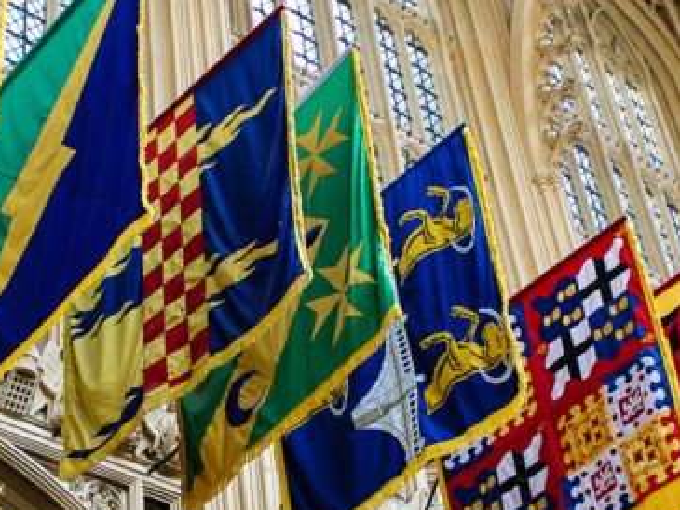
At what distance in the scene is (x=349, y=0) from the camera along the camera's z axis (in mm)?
19160

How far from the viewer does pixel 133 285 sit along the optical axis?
29.1ft

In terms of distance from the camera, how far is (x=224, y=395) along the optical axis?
862 cm

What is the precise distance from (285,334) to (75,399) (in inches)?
51.7

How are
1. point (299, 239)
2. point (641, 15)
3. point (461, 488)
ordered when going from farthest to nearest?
point (641, 15) > point (461, 488) > point (299, 239)

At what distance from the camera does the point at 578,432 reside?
10.0 metres

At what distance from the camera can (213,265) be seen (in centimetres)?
849

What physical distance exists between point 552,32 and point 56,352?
13.4m

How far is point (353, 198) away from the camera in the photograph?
894 centimetres

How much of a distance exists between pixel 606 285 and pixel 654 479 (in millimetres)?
1696

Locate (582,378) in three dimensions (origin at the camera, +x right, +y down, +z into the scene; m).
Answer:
(1.73, 0.89, 10.33)

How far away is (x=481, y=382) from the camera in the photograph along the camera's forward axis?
9.12 meters

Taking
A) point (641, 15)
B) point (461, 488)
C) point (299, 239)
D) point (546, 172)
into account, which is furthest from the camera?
point (641, 15)

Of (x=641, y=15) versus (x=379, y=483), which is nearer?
(x=379, y=483)

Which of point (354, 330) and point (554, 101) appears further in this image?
point (554, 101)

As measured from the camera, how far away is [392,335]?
31.5ft

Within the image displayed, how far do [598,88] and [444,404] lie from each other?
15.0m

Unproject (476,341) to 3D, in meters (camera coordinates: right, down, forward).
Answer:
(0.88, 0.56, 9.33)

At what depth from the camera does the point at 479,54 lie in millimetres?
19928

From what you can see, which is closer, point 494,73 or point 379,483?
point 379,483

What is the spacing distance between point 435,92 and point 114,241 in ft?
39.8

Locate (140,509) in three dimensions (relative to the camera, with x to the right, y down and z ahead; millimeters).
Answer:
(-1467, 1871, 10496)

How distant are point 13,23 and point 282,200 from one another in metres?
6.66
